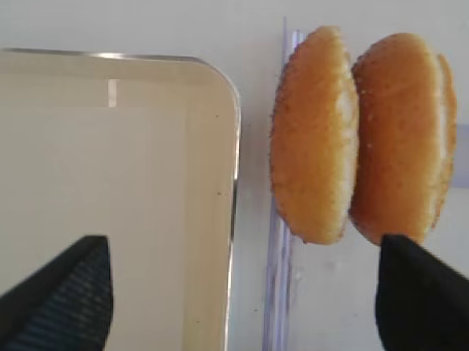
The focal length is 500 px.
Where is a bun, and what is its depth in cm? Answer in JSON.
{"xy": [314, 144], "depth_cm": 17.6}
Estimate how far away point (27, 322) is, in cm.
8.0
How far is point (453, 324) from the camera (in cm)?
8.4
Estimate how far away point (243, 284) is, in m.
0.282
